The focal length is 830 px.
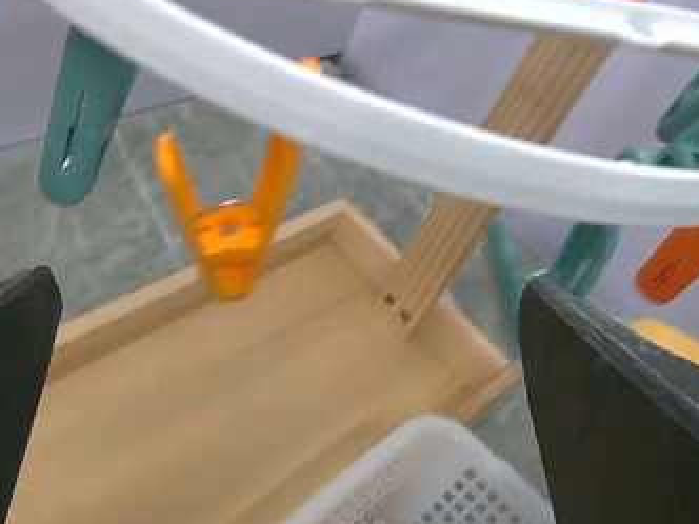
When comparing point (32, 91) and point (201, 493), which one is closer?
point (201, 493)

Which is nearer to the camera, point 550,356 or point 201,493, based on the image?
point 550,356

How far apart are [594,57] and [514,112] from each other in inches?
2.80

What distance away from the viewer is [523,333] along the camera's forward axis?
150 mm

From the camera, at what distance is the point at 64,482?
57.1 cm

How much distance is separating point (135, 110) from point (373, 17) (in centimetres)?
33.7

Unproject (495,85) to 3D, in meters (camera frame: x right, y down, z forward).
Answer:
(0.167, -0.203, 0.935)

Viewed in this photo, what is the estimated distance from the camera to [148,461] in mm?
604

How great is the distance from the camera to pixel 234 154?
857mm

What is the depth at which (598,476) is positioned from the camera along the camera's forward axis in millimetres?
111

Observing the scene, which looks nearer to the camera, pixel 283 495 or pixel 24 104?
pixel 283 495

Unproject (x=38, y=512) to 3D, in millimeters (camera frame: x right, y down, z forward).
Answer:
(-207, 166, 552)

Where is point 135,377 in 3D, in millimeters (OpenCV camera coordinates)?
(-166, 89, 642)

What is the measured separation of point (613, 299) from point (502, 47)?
0.31m

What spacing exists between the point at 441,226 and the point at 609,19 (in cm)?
43.4

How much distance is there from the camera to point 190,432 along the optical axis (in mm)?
631

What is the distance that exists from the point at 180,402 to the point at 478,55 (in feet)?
1.74

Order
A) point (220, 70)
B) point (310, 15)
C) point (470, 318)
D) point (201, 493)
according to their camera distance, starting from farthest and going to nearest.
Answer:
1. point (310, 15)
2. point (470, 318)
3. point (201, 493)
4. point (220, 70)

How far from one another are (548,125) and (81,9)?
0.47 meters

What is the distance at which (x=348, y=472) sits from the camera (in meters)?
0.54

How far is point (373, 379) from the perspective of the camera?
28.72 inches

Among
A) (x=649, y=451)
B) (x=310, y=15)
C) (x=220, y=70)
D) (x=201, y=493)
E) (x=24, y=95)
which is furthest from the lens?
(x=310, y=15)

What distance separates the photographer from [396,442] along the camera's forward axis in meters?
0.57
